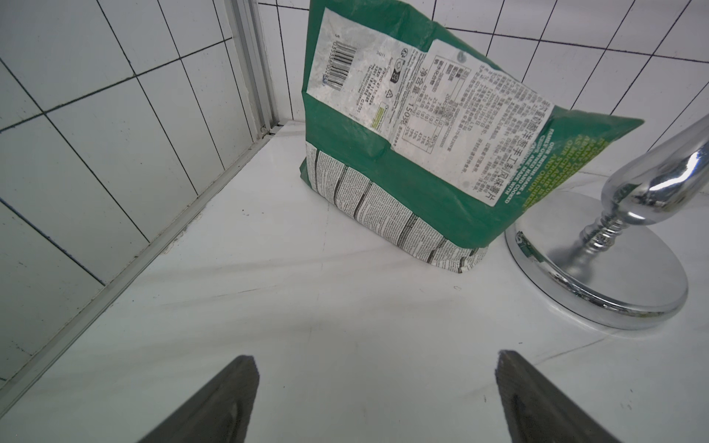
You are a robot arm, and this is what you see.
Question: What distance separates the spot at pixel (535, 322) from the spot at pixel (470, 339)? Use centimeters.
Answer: About 5.8 centimeters

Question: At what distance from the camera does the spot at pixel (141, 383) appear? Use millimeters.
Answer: About 153 millimeters

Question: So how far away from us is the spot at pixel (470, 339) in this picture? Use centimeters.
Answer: About 18.4 centimeters

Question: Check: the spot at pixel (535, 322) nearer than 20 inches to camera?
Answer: Yes

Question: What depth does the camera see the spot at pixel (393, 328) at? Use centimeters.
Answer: About 18.6 centimeters

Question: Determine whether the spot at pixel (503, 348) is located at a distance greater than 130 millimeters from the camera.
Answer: Yes

